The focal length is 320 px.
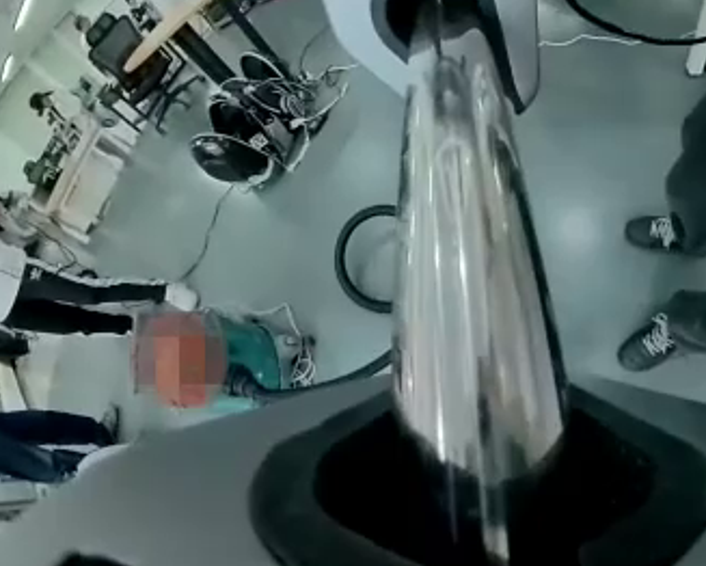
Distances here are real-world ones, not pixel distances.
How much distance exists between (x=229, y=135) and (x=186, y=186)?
910 millimetres

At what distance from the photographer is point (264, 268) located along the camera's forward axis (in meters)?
1.49

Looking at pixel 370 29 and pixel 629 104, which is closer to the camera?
pixel 370 29

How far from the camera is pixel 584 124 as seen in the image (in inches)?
33.12

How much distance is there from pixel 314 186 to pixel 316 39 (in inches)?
56.69

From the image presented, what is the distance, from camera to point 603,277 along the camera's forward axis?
0.72 meters

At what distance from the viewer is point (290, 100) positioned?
155.7 cm

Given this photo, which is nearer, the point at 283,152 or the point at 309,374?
the point at 309,374

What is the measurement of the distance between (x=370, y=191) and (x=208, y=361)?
81.4 centimetres

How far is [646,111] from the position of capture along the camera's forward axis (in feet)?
2.32

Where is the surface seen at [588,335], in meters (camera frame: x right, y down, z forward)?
(0.599, 0.171, 0.719)

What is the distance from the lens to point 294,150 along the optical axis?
1646 millimetres

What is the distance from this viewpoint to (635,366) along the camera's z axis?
1.999 ft

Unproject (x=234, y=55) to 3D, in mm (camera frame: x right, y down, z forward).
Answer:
(-1340, -2133, 2883)

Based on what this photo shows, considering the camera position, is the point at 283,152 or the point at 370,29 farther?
the point at 283,152

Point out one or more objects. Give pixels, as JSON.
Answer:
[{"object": "wand", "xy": [467, 247]}]

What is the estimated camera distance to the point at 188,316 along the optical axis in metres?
1.06

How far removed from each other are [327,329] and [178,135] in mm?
2556
